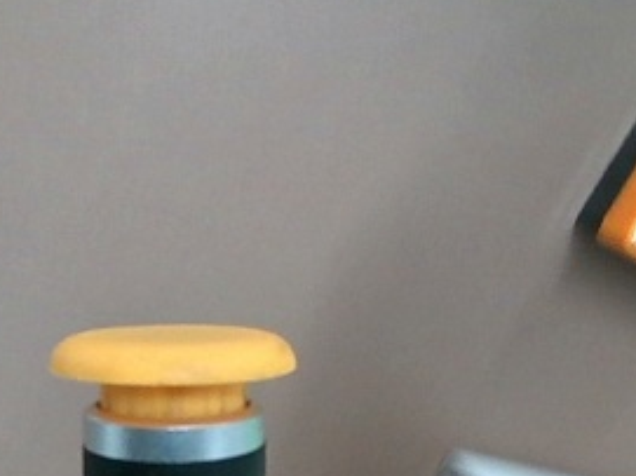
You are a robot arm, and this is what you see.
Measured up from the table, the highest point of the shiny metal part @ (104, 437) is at 34.3 cm.
